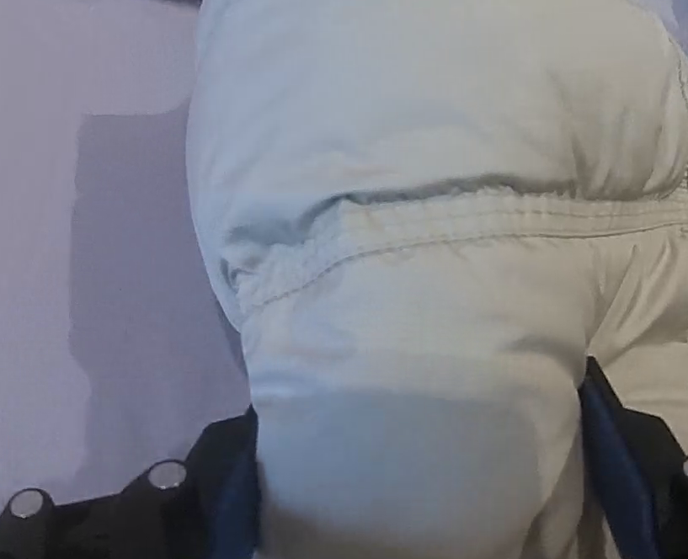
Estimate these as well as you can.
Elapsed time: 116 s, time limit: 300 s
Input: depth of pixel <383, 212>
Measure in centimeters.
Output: 9.5 centimeters
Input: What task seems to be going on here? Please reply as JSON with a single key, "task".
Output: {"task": "handling a padded fabric item with a gripper"}
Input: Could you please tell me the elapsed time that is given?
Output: The elapsed time is 116 s.
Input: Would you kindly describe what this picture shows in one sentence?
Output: A pale, padded piece of fabric with a stitched seam, which looks like part of a puffer garment, lies on a light purplish surface with dark gripper fingers at the bottom of the view.
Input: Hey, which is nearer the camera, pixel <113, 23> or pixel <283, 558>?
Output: Pixel <283, 558>
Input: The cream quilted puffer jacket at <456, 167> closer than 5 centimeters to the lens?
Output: No
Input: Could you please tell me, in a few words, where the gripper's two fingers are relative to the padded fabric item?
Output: On either side of its lower part
